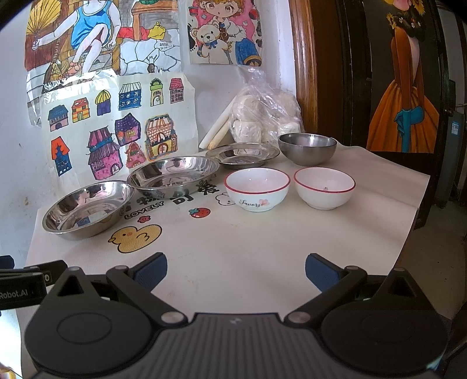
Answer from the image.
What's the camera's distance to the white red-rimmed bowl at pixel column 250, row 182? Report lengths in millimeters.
322 millimeters
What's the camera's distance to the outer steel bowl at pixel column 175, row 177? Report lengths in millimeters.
398 millimeters
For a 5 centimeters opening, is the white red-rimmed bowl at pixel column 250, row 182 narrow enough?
no
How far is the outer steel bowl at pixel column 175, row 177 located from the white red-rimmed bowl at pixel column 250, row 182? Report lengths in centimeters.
15.7 centimeters
